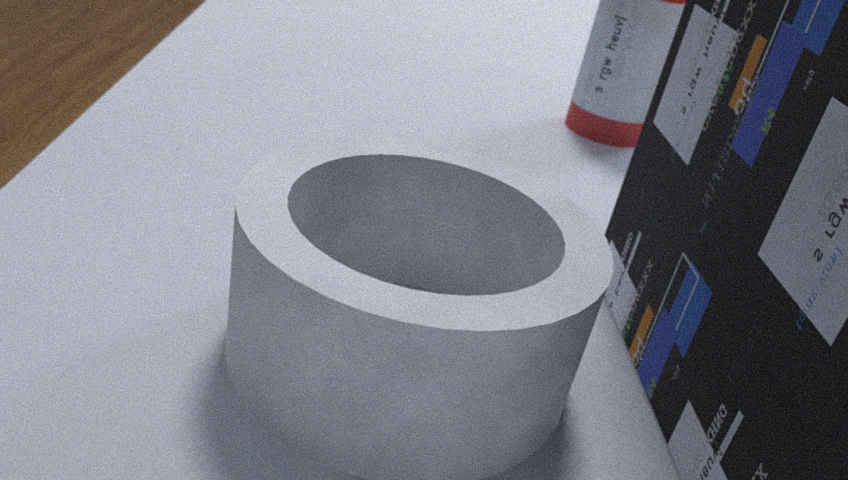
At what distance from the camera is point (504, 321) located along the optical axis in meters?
0.167

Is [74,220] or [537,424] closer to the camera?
[537,424]

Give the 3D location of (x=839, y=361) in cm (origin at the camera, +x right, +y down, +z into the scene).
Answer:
(8.1, 2.4, 14.7)

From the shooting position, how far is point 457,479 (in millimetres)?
187

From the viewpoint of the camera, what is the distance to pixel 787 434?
0.160 metres

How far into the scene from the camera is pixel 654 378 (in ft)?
0.745

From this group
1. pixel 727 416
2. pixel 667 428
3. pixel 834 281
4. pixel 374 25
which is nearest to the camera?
pixel 834 281

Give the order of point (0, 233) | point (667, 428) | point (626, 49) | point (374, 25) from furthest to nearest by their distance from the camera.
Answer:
point (374, 25), point (626, 49), point (0, 233), point (667, 428)

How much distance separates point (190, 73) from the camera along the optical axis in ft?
1.305

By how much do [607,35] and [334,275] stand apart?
0.283m

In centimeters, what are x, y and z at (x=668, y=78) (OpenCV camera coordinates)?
(8.1, -5.4, 25.0)

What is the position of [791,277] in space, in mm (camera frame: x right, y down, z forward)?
(82, 8, 167)

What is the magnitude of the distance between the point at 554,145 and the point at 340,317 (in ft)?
0.874

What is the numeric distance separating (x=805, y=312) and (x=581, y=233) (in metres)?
0.066

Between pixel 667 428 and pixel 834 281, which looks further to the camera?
pixel 667 428

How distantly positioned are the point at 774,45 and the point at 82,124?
0.270m

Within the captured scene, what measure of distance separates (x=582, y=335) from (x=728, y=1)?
0.108 metres

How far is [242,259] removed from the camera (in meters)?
0.183

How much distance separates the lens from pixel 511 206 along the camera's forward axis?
23.3 centimetres

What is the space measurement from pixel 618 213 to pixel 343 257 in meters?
0.103

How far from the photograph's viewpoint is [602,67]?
406 mm

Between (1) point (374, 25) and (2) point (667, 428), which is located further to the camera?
(1) point (374, 25)

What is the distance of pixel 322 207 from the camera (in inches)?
9.03
